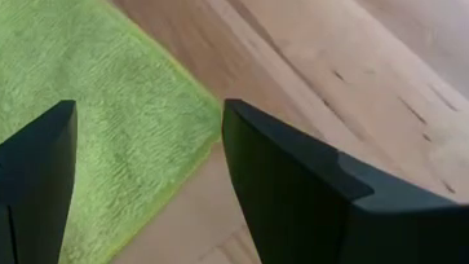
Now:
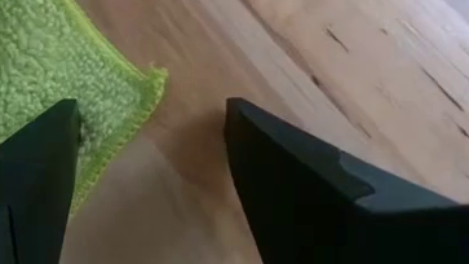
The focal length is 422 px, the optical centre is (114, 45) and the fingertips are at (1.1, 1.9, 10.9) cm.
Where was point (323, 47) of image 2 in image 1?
[330, 81]
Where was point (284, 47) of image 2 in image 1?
[304, 81]
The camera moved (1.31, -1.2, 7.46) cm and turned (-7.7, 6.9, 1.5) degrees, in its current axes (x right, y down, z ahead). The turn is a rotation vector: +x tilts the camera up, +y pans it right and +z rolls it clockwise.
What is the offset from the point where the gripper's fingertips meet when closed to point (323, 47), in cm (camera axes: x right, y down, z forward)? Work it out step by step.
In image 1: (330, 81)
Lens distortion: small
Without the rotation = (330, 81) rotated by (7.7, -6.9, -1.5) degrees = (269, 19)
Shift in x = 269 − 323 = -54 px
Pixels from centre = 269 − 114 = 155 px
Depth = (focal length × move right − pixels from centre × move ahead) / shift = (422 × 1.31 − 155 × 7.46) / (-54) = (552.82 − 1156.3) / (-54) = -603.48 / (-54) = 11.2 cm
Right of the camera = (x − centre x) × depth / focal length = (323 − 114) × 11.2 / 422 = 5.5 cm
Down from the camera = (y − centre y) × depth / focal length = (47 − 45) × 11.2 / 422 = 0.1 cm
From the fingertips = (right, down, depth) − fingertips = (5.5, 0.1, 11.2) − (1.1, 1.9, 10.9) = (4.4, -1.8, 0.3) cm
Between the fingers? maybe
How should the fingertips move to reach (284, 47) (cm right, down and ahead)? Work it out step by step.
In image 1: (304, 81)
Lens distortion: small
Without the rotation = (304, 81) rotated by (7.7, -6.9, -1.5) degrees = (246, 20)
Shift in x = 246 − 284 = -38 px
Pixels from centre = 246 − 114 = 132 px
Depth = (focal length × move right − pixels from centre × move ahead) / shift = (422 × 1.31 − 132 × 7.46) / (-38) = (552.82 − 984.72) / (-38) = -431.9 / (-38) = 11.4 cm
Right of the camera = (x − centre x) × depth / focal length = (284 − 114) × 11.4 / 422 = 4.6 cm
Down from the camera = (y − centre y) × depth / focal length = (47 − 45) × 11.4 / 422 = 0.1 cm
From the fingertips = (right, down, depth) − fingertips = (4.6, 0.1, 11.4) − (1.1, 1.9, 10.9) = (3.5, -1.8, 0.5) cm
Between the fingers? maybe
